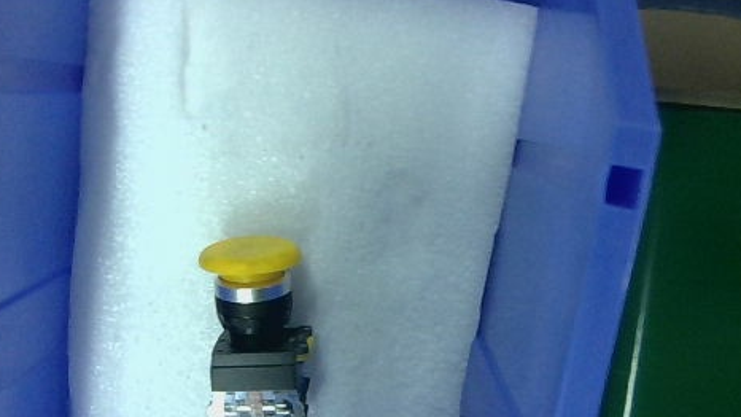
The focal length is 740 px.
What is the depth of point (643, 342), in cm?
26.3
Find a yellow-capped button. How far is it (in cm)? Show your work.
Pixel: (242, 258)
Endpoints: (199, 260), (299, 260)
Size in the image = 299 - 199 = 100 px
Actual size ≈ 3.7 cm
Depth = focal length · actual size / size in the image = 740 · 3.7 / 100 = 27.4 cm
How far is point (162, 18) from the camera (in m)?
0.286
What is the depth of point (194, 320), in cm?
30.5
